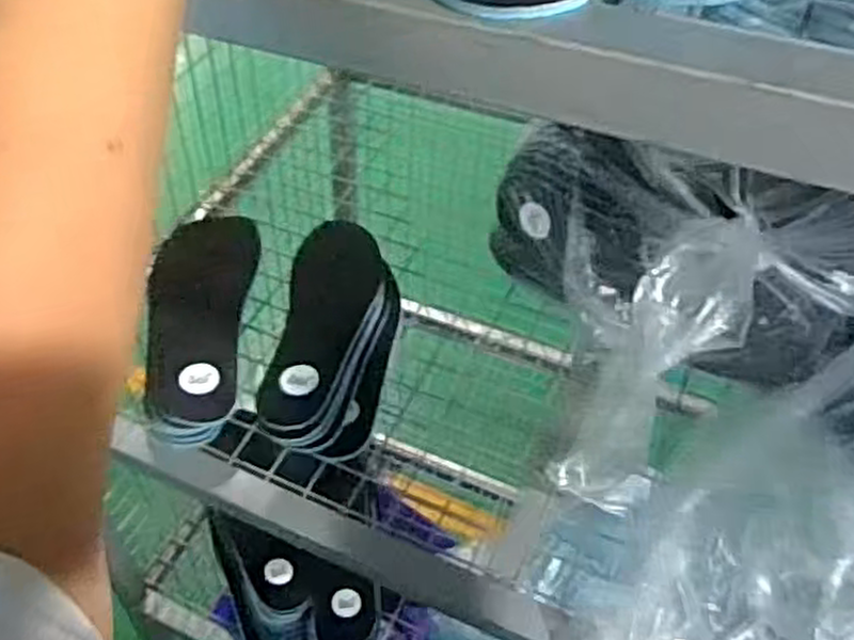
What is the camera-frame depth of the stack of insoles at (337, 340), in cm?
61.9
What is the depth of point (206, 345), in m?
0.60
